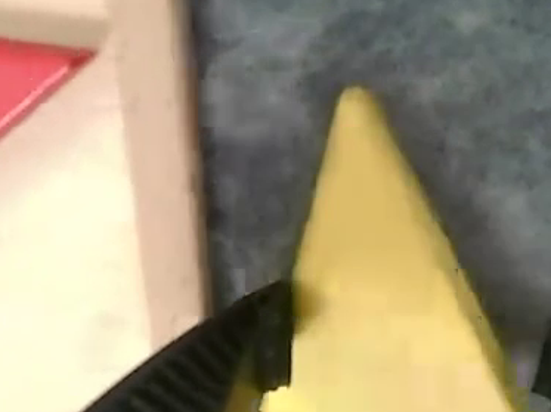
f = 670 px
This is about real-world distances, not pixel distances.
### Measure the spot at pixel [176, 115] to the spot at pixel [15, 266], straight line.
Roughly 4.8 cm.

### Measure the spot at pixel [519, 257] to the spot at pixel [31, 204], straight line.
Roughly 8.7 cm.

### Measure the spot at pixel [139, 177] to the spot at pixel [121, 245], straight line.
Roughly 1.8 cm.

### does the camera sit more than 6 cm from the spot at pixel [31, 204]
Yes.

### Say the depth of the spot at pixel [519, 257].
Roughly 11.8 cm.

